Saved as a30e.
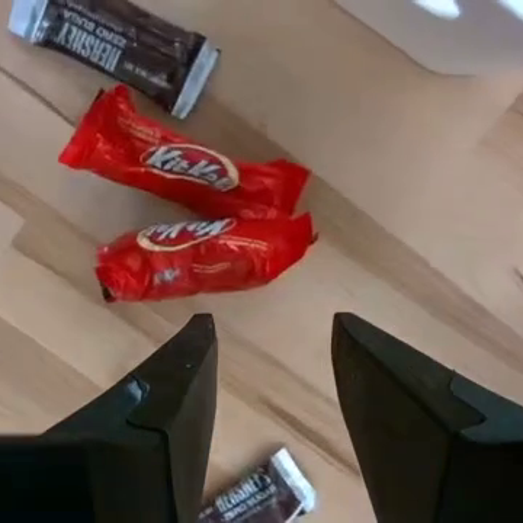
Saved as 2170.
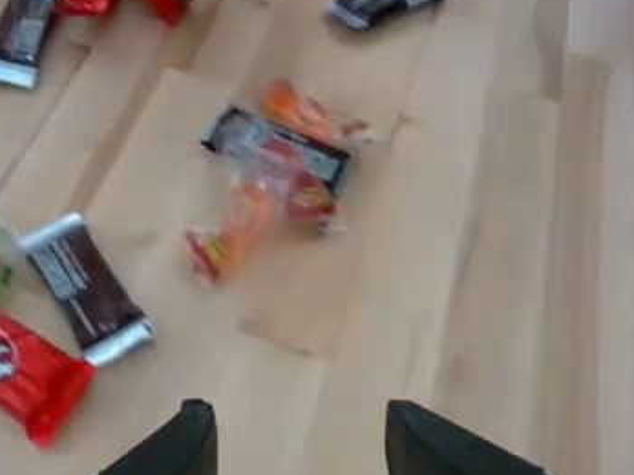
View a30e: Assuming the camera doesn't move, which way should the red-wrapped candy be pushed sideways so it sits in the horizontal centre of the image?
right
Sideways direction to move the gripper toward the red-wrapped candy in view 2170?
left
